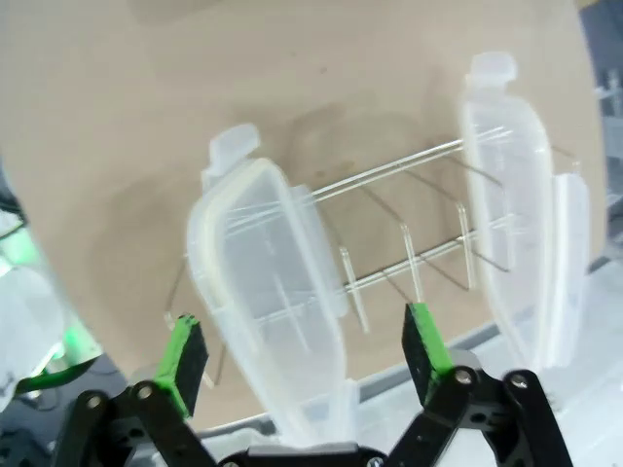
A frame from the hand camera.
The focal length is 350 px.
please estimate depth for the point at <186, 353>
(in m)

0.111

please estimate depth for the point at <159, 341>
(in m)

0.321

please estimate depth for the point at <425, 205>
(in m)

0.303

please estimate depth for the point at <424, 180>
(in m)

0.296

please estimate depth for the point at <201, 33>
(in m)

0.242

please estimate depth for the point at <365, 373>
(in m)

0.356

